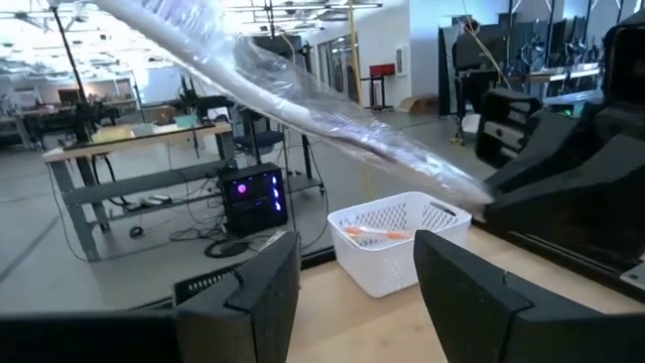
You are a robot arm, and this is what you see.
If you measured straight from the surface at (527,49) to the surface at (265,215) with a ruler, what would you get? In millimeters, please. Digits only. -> 4087
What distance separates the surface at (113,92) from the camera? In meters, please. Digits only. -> 4.273
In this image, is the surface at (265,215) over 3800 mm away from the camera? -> No.
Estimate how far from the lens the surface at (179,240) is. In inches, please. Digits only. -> 100.4
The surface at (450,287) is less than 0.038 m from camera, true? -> No.
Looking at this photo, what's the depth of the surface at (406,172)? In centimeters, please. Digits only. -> 12.5
